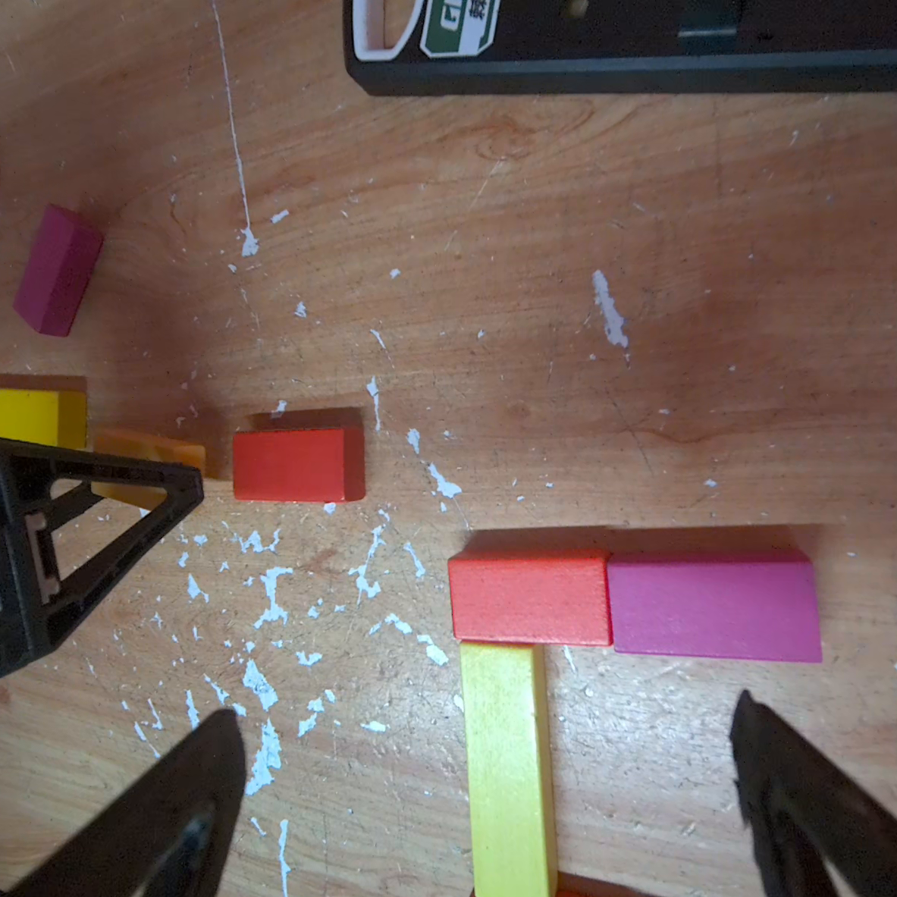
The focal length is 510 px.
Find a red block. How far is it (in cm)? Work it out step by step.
Pixel: (527, 598)
Opposite edges: (450, 597), (607, 597)
Span in pixels = 607 − 450 = 157 px
True span ≈ 5.8 cm
Distance from the camera = focal length × true span / span in pixels = 510 × 5.8 / 157 = 18.8 cm
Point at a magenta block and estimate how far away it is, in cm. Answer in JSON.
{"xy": [714, 602], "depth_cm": 16.0}
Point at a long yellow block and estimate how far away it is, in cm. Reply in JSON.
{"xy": [508, 778], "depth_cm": 18.6}
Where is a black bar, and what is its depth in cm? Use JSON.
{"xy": [699, 67], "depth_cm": 16.2}
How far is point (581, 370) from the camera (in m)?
0.19
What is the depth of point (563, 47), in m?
0.18
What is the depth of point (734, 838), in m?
0.17
